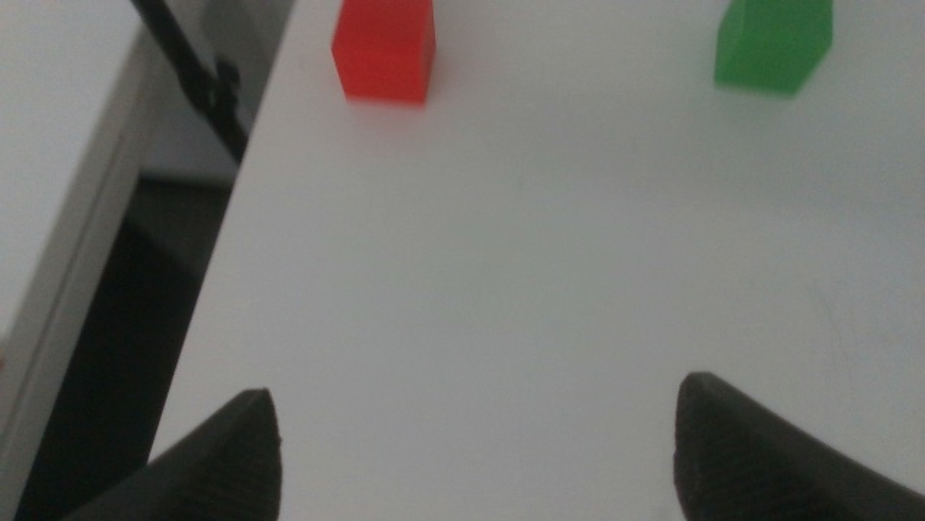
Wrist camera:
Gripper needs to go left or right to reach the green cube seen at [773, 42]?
right

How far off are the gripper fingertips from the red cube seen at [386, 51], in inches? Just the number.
11.7

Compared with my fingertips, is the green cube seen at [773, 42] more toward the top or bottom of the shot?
top

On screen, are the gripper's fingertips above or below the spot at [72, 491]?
above

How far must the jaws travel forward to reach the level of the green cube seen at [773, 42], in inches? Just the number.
11.9

